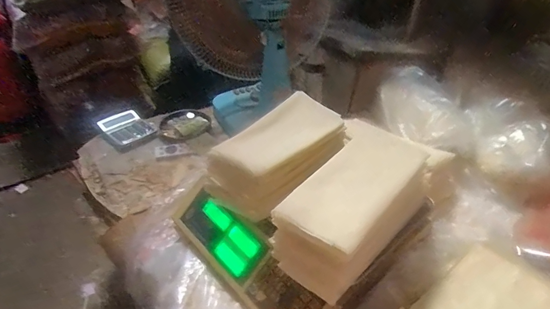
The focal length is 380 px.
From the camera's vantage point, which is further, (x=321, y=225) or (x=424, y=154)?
(x=424, y=154)

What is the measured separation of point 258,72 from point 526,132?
0.630 meters

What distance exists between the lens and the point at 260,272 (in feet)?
1.862

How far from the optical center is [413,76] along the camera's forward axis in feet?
3.206

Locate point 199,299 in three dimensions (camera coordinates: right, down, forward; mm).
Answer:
(-119, 227, 588)

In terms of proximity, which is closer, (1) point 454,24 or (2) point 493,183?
(2) point 493,183

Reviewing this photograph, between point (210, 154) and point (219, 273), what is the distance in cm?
19.6

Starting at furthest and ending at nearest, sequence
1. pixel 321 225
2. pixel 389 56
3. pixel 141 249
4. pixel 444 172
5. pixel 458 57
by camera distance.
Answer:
pixel 458 57
pixel 389 56
pixel 444 172
pixel 141 249
pixel 321 225

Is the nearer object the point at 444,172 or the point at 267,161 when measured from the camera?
the point at 267,161

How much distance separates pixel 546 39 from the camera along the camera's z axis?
109.5 cm

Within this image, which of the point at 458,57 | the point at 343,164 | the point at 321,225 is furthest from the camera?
the point at 458,57

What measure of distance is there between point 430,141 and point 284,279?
0.467 metres

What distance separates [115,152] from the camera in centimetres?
94.0

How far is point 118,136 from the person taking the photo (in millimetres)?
967

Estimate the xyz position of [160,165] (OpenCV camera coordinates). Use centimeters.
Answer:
(-28.0, 2.8, 91.6)

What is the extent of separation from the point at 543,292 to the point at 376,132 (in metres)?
0.346

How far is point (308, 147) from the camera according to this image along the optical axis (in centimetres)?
63.3

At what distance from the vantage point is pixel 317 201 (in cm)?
48.4

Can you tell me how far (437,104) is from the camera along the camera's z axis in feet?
2.754

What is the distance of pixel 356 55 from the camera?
3.286 feet

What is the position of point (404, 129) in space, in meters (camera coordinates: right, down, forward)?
(0.296, -0.057, 0.858)

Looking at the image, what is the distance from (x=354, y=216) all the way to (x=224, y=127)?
618 millimetres

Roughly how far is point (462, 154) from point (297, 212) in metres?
0.488
